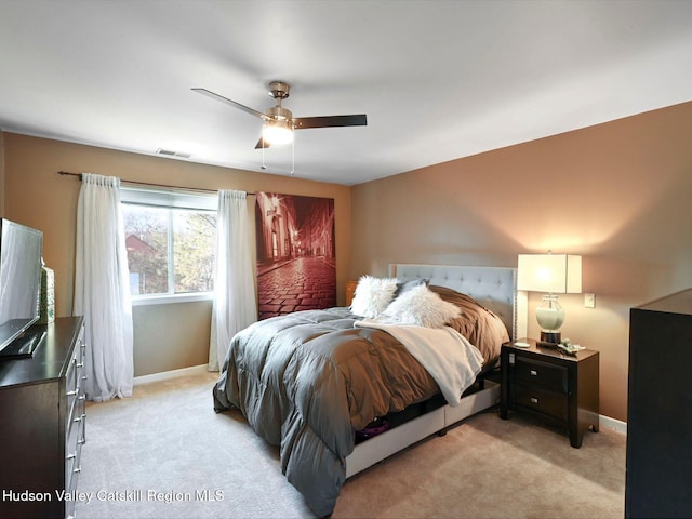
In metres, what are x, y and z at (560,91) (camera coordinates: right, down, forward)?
(1.47, -1.15, 2.26)

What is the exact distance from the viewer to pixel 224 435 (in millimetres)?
2607

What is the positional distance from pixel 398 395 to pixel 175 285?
10.0 ft

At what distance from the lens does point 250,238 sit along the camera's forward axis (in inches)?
171

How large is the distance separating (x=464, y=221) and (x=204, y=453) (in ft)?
11.0

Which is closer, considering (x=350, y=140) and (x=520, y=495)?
(x=520, y=495)

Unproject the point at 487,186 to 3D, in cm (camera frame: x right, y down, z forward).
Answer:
(154, -79, 359)

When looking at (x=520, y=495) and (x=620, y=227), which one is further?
(x=620, y=227)

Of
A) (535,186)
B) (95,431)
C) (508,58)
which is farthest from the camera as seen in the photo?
(535,186)

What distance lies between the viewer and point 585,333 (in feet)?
9.39

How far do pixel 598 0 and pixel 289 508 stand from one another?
2.93m

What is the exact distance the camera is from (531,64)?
1.93 metres

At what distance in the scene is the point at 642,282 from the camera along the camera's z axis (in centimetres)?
255

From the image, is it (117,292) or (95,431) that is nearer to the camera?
(95,431)

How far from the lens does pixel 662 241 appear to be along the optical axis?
247 cm

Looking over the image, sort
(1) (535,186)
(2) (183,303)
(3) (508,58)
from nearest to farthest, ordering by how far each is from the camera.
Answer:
(3) (508,58) → (1) (535,186) → (2) (183,303)

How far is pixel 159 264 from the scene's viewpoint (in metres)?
3.88

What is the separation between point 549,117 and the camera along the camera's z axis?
8.79 feet

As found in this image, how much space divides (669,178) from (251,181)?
13.7 feet

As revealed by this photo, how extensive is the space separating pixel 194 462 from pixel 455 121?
10.7 feet

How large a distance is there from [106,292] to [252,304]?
1.56 meters

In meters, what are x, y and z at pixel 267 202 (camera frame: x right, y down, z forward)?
(-1.07, -0.77, 4.50)

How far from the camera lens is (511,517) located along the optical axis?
1773mm
